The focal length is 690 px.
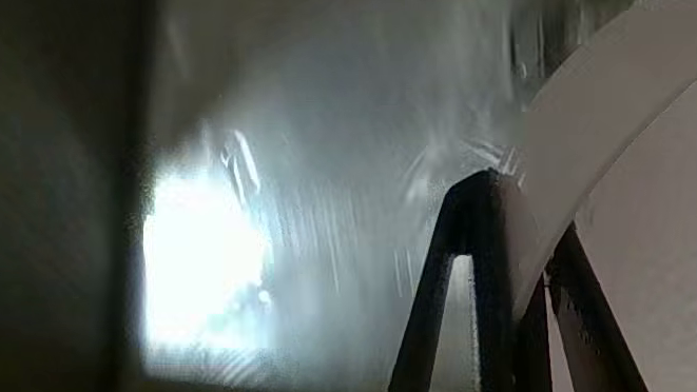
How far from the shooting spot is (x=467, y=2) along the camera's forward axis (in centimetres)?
36.9

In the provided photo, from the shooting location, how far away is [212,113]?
1.249 feet

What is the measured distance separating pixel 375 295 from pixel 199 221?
10.8 centimetres

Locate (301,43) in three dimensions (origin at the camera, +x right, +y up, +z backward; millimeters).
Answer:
(-24, 81, -374)

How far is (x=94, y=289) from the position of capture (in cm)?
35.5

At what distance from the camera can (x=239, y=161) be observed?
1.268 ft

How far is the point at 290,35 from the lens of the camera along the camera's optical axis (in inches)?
14.66

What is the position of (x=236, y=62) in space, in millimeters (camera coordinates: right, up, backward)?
(-58, 70, -376)

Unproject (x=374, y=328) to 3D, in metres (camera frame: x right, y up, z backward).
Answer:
(0.016, -0.079, -0.406)

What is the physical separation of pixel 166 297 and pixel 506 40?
0.781 feet

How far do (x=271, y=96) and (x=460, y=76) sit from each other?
0.103m

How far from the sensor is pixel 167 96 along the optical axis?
378 mm

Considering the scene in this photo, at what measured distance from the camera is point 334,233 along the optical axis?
396 mm

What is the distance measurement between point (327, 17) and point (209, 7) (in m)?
0.060

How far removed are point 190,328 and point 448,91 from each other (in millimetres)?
199

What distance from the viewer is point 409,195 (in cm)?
39.2

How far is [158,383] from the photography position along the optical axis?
1.326ft

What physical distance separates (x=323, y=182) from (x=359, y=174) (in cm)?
2.1
